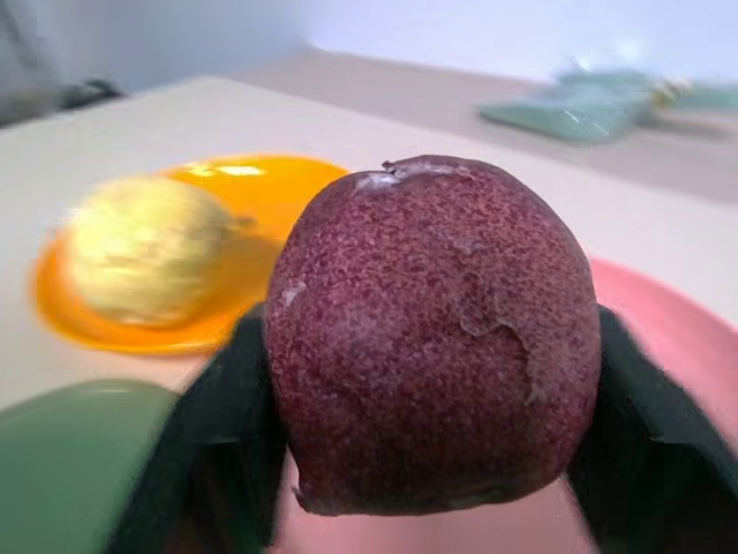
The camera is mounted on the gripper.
How wide is the maroon ball at (431, 312), so I know how far to open the claw?
A) 0.05 m
B) 0.03 m
=> A
Let me know the depth of the maroon ball at (431, 312).
A) 0.18 m
B) 0.06 m
C) 0.31 m
D) 0.10 m
=> B
